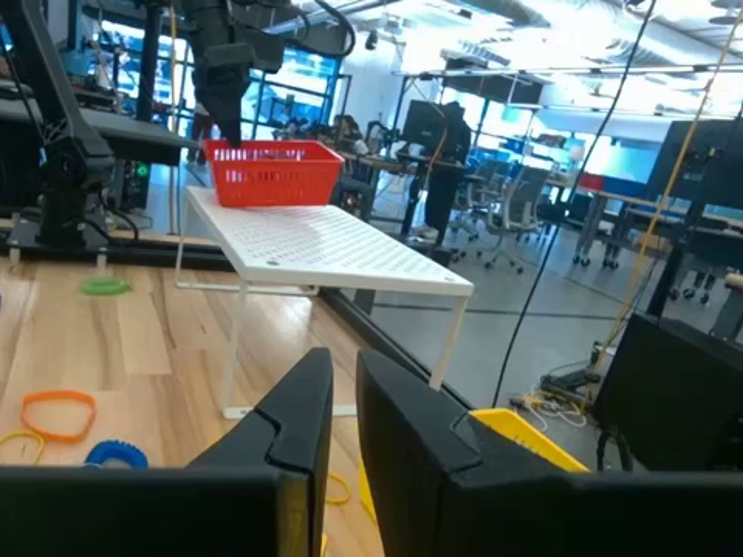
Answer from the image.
**what is distance of the red basket at (x=271, y=172) to the camera
(Unit: mm) Answer in JSON.**
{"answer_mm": 594}

**How long does the red basket at (x=271, y=172) measure from end to end? (Unit: mm) Answer in JSON.**
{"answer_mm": 154}

